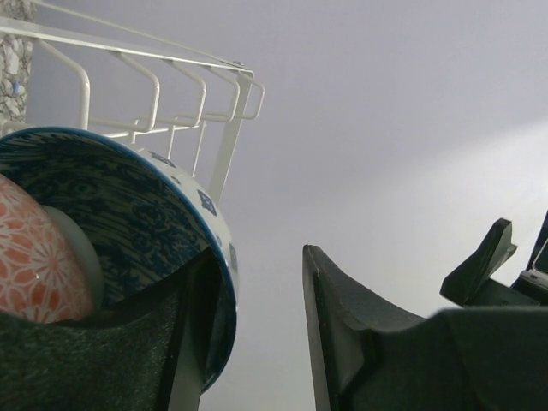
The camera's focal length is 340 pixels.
(1) If the rack at <46, 34> were pushed directly toward the centre of the photo, which way would it move in the image, left or right?
Solution: right
(2) For the slowest grab of the blue bowl at <145, 214>, should the gripper parked at the right or left edge of the picture be used?
Solution: right
